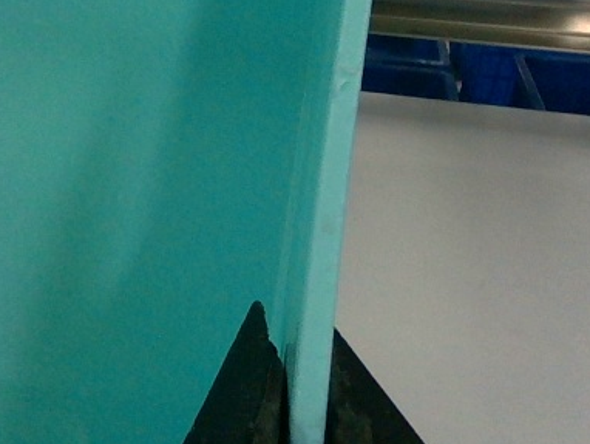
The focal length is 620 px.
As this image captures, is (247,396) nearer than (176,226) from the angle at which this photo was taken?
Yes

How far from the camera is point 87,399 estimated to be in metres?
0.17

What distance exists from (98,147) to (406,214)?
317 millimetres

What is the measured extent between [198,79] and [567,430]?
1.025 feet

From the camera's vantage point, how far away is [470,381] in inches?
15.68

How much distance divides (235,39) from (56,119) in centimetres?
6.4

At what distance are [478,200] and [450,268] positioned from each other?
0.07 metres

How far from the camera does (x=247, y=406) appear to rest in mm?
75

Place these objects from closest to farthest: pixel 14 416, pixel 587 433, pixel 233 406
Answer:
1. pixel 233 406
2. pixel 14 416
3. pixel 587 433

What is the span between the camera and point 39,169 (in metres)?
0.19

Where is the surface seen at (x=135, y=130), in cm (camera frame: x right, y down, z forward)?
(-5.1, -2.9, 19.3)

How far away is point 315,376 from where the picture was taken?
0.263 feet

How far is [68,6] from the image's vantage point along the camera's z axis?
0.20 meters

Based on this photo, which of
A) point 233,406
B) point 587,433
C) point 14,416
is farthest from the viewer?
point 587,433

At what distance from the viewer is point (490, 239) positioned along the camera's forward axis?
466mm

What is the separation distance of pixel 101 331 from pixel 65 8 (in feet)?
0.35

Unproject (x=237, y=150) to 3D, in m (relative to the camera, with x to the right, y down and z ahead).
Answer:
(-0.018, -0.022, 0.193)

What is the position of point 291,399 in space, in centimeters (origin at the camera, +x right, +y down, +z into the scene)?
(-0.1, 2.2, 7.9)

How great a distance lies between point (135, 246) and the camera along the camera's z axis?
185mm

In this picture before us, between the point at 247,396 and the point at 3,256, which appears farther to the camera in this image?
the point at 3,256

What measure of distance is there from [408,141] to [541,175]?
0.10m

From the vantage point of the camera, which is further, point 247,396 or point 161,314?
point 161,314

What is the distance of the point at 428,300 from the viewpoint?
16.94 inches
